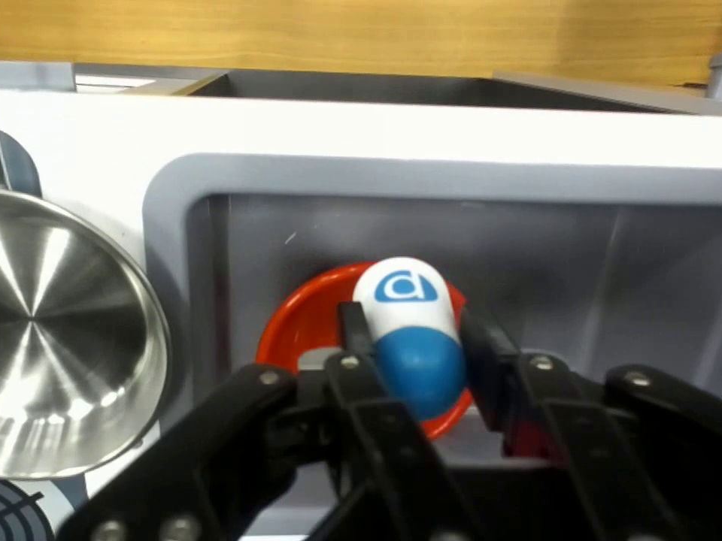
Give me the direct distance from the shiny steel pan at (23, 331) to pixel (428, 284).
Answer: About 164 millimeters apart.
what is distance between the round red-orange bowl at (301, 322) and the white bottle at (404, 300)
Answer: Estimated: 109 millimeters.
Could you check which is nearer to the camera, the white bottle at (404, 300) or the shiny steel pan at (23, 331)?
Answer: That's the white bottle.
